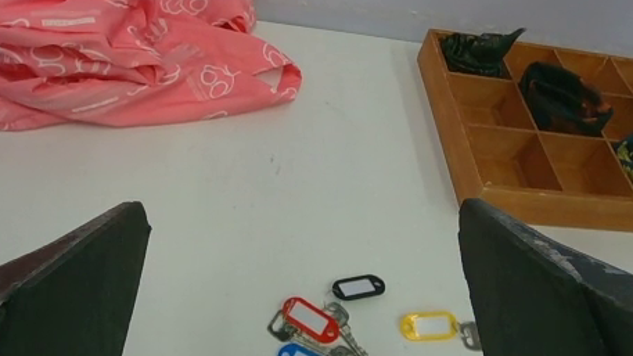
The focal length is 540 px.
Is the red tag less than 40 centimeters from the gripper's fingertips?
A: Yes B: No
Answer: A
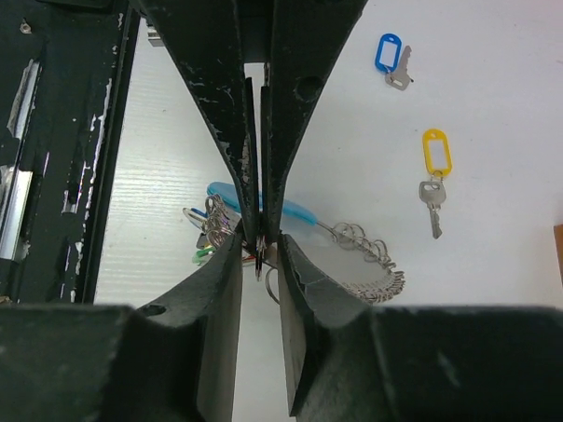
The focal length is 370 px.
Is the blue tag at <390, 45> less than 20 centimeters from the gripper's fingertips?
A: Yes B: No
Answer: B
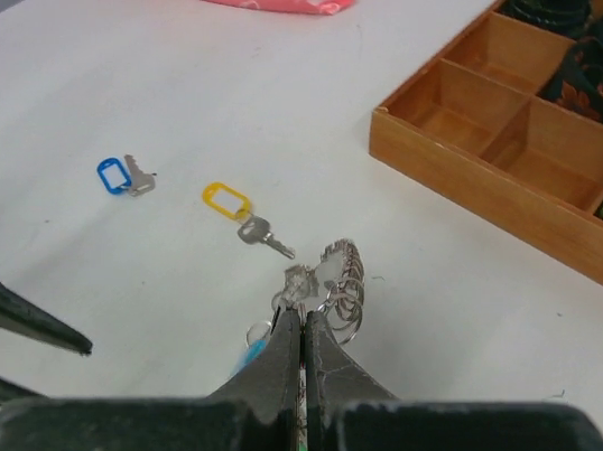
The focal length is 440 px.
Is the yellow tag less than 10 centimeters from the gripper's fingertips?
A: No B: Yes
Answer: A
